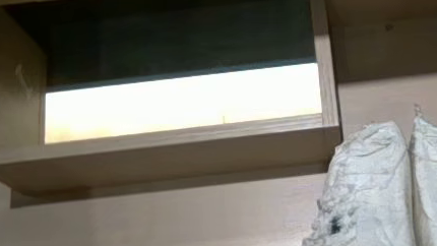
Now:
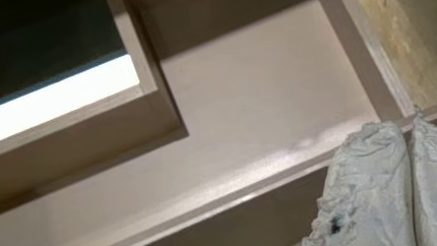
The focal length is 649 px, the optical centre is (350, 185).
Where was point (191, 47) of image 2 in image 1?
[372, 79]
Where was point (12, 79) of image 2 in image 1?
[188, 58]
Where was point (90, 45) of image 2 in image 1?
[272, 45]
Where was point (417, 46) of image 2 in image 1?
out of view
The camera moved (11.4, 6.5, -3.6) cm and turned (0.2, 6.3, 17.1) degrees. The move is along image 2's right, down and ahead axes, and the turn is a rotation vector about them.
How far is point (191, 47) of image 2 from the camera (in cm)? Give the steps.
Same point in image 1: (372, 79)
Lens distortion: small
Corrected for the turn = (372, 79) rotated by (-0.2, -6.3, -17.1) degrees = (270, 90)
Parallax in x = 270 − 191 = 79 px
Pixels from centre = 270 − 350 = -80 px
Depth = (focal length × move right − pixels from centre × move ahead) / parallax = (649 × 11.4 − (-80) × (-3.6)) / 79 = (7398.6 − 288) / 79 = 7110.6 / 79 = 90.0 cm
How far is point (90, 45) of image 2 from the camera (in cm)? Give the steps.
Same point in image 1: (272, 45)
Lens distortion: small
Corrected for the turn = (272, 45) rotated by (-0.2, -6.3, -17.1) degrees = (161, 85)
Parallax in x = 161 − 90 = 71 px
Pixels from centre = 161 − 350 = -189 px
Depth = (focal length × move right − pixels from centre × move ahead) / parallax = (649 × 11.4 − (-189) × (-3.6)) / 71 = (7398.6 − 680.4) / 71 = 6718.2 / 71 = 94.6 cm
